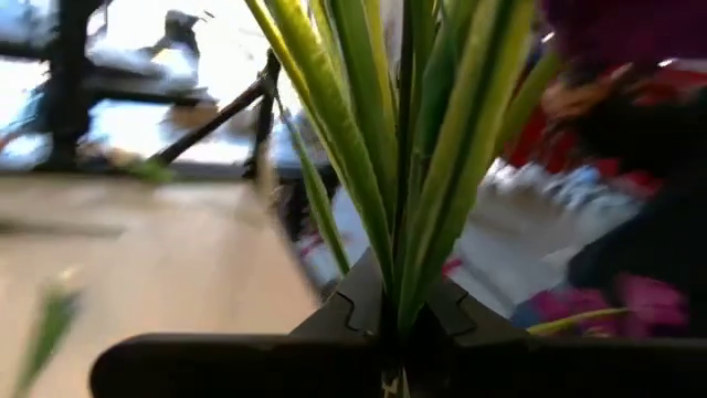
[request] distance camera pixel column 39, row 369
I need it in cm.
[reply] 38.6 cm
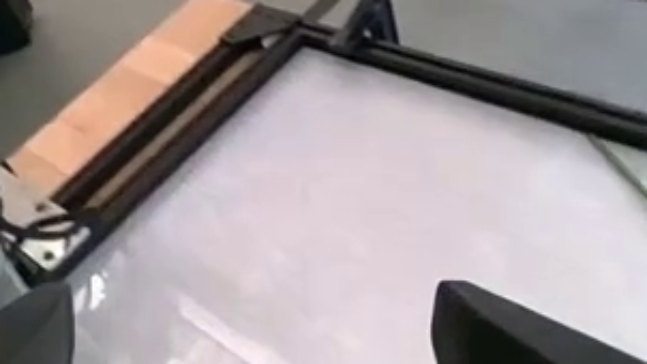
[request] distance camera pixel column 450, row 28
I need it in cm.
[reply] 202.0 cm
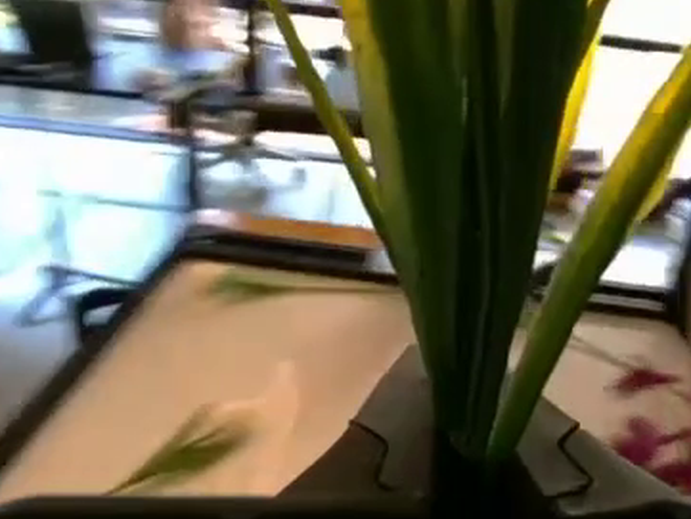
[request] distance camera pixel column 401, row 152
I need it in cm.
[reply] 7.8 cm
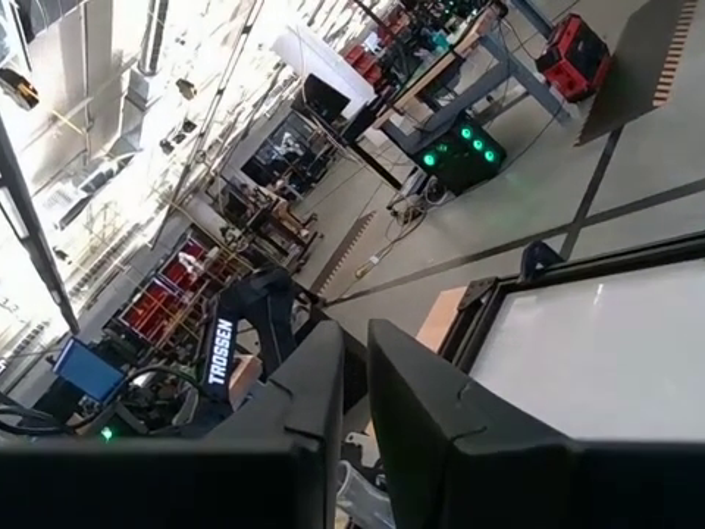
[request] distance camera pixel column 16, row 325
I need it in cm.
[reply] 446.6 cm
